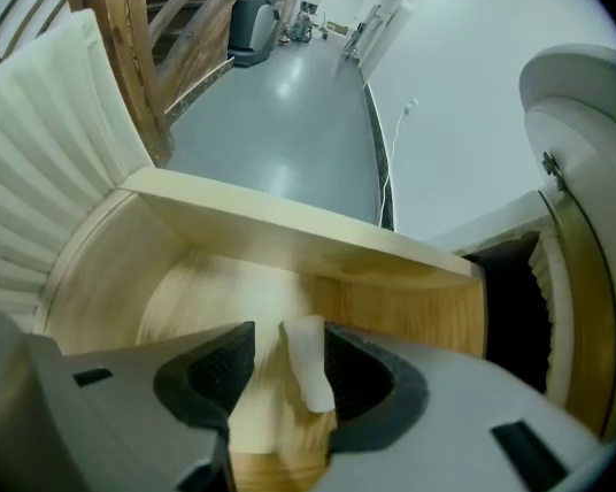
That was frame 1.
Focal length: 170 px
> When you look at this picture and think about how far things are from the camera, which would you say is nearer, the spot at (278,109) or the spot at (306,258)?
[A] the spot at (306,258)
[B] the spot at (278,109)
A
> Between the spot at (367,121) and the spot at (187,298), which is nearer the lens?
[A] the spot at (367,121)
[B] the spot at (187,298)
B
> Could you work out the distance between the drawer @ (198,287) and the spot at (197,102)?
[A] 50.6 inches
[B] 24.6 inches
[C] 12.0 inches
A
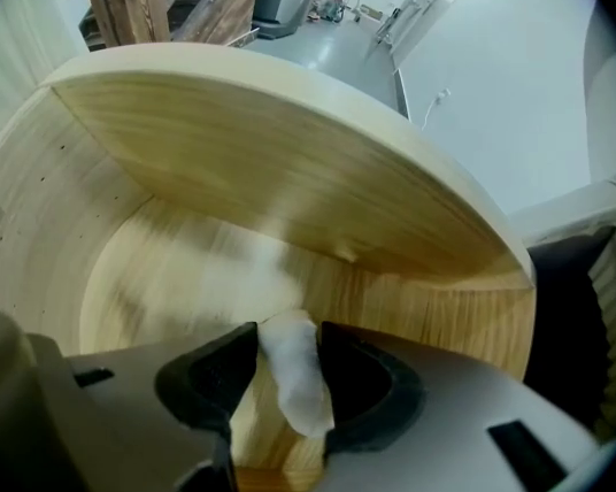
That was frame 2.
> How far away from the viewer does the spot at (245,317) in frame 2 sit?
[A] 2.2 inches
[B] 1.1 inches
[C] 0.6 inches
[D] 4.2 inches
D
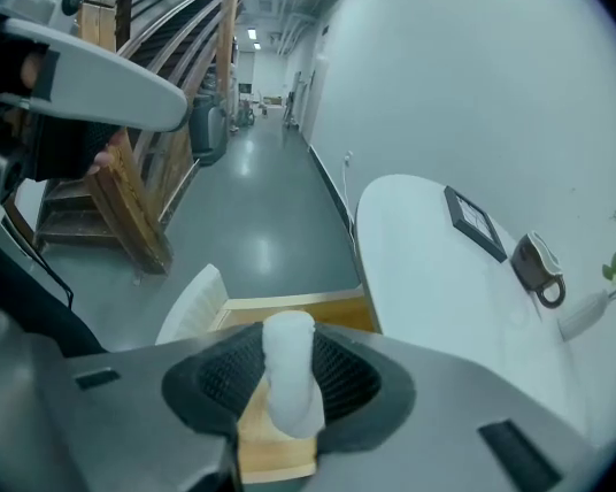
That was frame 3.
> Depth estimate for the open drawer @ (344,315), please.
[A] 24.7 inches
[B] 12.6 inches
B
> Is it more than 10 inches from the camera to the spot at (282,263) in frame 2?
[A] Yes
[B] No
B
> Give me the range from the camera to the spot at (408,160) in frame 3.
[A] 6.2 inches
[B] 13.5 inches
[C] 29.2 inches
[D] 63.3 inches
C
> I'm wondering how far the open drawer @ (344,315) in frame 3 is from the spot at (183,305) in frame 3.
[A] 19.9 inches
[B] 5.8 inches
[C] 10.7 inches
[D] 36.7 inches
C
